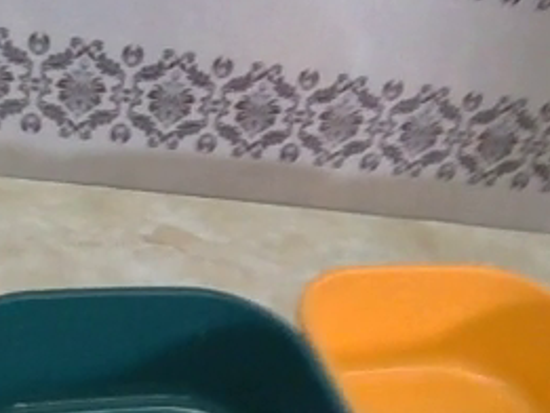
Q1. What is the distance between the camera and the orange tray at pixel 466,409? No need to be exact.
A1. 456mm

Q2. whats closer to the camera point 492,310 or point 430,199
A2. point 492,310

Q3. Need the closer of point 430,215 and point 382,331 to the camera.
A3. point 382,331

